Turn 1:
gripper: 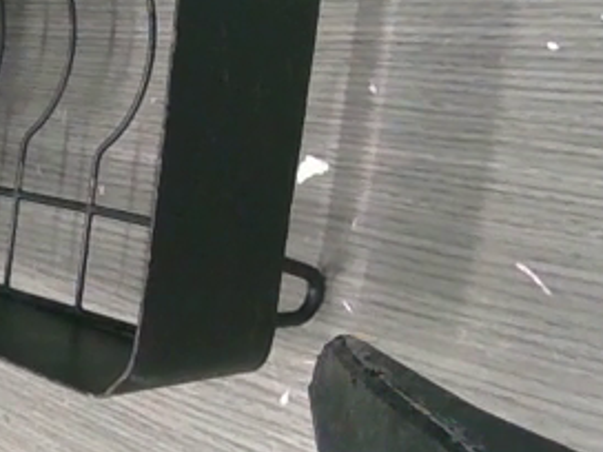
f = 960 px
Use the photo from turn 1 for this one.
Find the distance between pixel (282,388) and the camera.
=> 26.8 cm.
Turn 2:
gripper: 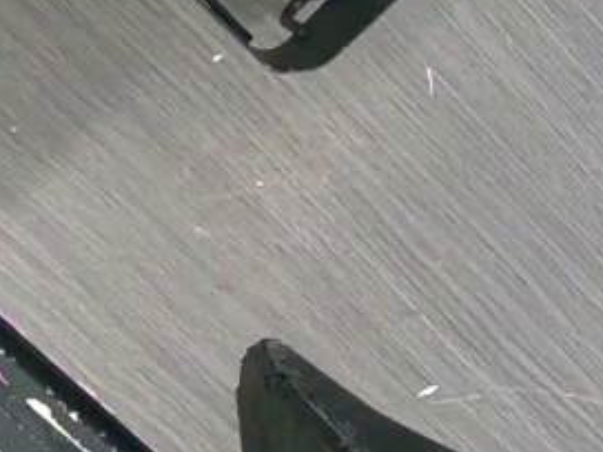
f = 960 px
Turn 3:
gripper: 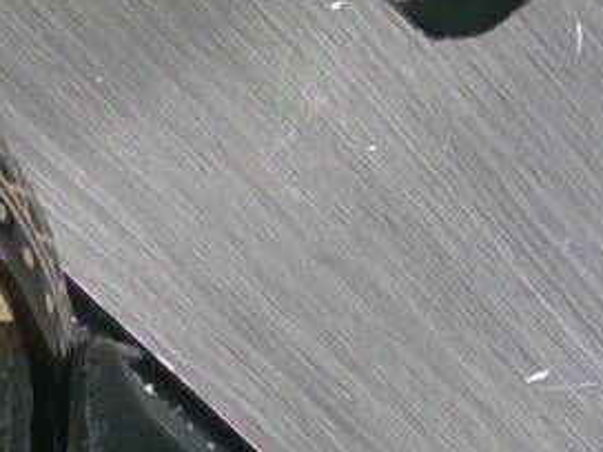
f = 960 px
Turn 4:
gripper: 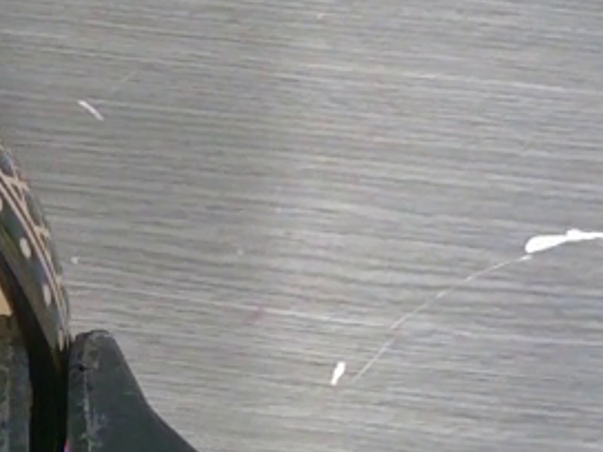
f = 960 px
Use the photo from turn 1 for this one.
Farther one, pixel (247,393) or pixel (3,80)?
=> Pixel (3,80).
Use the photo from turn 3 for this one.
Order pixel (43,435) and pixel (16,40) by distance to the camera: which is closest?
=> Pixel (43,435).
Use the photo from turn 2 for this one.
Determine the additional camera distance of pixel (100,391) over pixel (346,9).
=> 7.7 cm.
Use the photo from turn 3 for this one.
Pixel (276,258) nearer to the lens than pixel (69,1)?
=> No.
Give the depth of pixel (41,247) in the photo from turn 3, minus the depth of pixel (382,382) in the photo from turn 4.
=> -22.1 cm.
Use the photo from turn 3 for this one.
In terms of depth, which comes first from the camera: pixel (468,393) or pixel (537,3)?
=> Pixel (537,3).
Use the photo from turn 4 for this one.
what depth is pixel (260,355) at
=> 33.6 cm.
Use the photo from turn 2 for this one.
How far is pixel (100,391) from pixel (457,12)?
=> 19.4 cm.
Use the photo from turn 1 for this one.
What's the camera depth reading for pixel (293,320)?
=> 25.4 cm.
